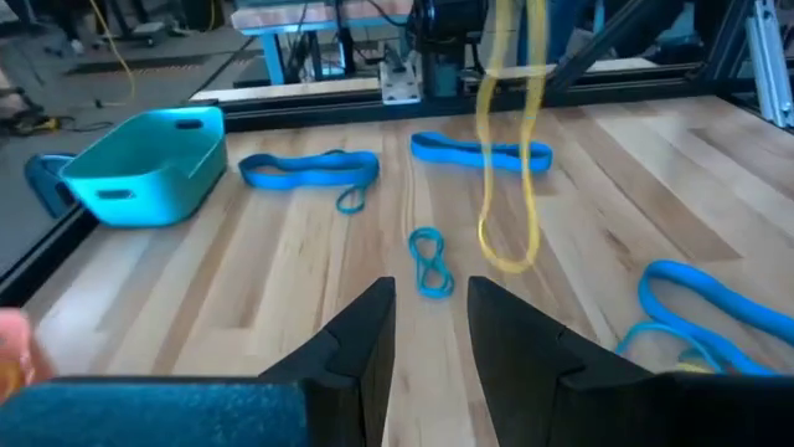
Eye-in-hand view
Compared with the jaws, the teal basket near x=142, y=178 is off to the left.
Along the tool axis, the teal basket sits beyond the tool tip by 0.226m.
